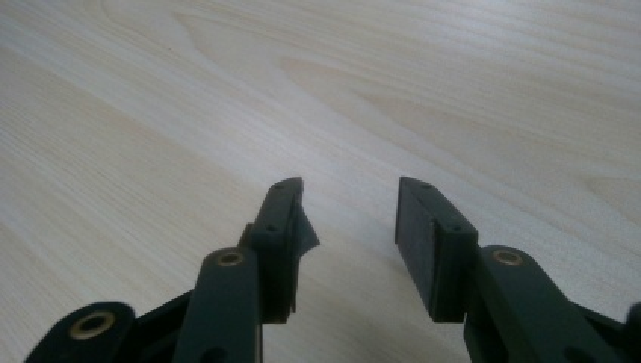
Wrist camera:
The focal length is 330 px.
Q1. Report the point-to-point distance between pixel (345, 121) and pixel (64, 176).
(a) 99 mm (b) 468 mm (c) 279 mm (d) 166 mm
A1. d

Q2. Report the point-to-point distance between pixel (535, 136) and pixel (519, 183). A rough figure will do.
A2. 22 mm

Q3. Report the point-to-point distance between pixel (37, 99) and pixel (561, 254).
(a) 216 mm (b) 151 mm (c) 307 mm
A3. c

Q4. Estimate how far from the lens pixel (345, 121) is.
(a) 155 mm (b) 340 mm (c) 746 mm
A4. a

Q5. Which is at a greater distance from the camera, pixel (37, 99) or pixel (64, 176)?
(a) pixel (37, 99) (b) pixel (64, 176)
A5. a

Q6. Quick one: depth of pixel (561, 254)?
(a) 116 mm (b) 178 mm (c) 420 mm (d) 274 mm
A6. a

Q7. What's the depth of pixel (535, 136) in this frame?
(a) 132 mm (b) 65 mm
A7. a

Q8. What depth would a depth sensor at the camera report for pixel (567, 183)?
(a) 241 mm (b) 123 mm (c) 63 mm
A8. b

